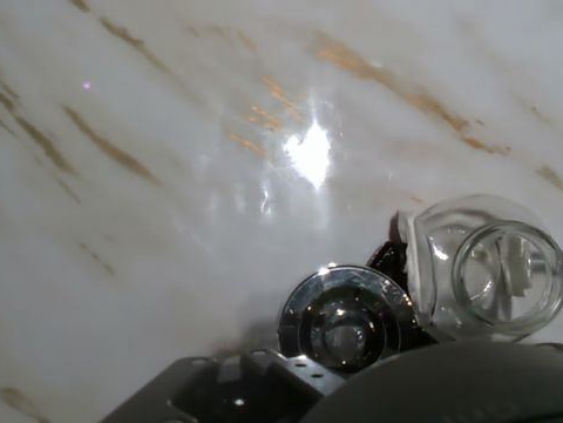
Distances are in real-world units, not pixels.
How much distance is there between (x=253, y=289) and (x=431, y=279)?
0.10 m

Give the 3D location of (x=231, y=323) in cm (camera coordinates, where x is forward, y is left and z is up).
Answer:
(31.7, 3.0, -6.7)

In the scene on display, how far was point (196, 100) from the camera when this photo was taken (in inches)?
12.71

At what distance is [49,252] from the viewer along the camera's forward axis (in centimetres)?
32.0

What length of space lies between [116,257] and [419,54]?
22.0 cm

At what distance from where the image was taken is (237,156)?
0.32m

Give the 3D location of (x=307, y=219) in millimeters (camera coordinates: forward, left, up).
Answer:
(320, -16, -5)

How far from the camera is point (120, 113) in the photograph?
323 mm

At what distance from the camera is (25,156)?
0.32 m

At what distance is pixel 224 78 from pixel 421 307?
6.89 inches

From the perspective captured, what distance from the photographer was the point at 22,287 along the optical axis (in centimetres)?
31.9

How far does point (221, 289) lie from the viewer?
1.044 ft

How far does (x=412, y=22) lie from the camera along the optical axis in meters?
0.32

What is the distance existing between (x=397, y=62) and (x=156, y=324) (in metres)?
0.21

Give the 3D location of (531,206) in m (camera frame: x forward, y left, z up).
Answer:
(0.319, -0.146, 0.003)

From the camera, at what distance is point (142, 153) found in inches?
12.68

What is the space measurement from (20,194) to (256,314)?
0.534 ft

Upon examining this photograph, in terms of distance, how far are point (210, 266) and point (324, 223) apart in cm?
7.3
